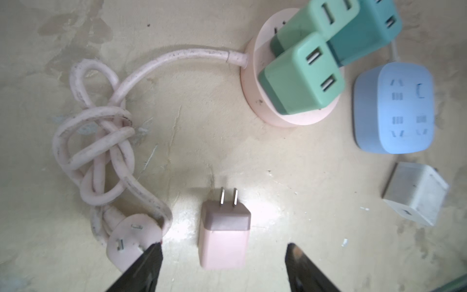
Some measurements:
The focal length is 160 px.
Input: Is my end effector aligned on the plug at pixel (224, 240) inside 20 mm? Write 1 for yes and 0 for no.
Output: 0
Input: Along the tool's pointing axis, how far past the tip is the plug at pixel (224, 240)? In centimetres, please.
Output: 2.6 cm
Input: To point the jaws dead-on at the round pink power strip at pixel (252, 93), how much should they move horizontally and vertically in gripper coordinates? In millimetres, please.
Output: Right: 28 mm / up: 57 mm
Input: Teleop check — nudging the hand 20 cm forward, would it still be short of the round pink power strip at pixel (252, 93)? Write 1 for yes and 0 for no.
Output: 0
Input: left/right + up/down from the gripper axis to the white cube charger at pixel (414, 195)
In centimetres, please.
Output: Right: 23.1 cm / down: 5.5 cm
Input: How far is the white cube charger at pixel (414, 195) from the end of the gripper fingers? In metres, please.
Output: 0.252 m
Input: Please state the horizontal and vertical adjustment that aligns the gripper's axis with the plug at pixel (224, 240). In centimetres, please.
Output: Right: 0.1 cm / down: 4.3 cm
